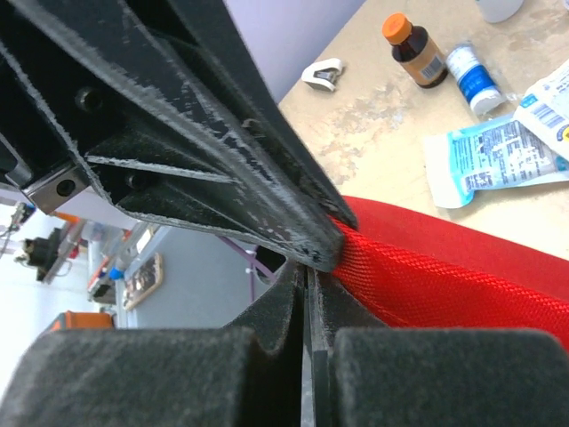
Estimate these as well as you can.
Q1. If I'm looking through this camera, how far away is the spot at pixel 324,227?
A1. 10.1 cm.

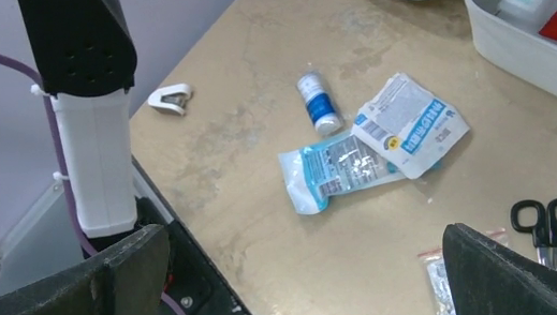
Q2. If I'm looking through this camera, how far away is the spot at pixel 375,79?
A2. 58.3 cm.

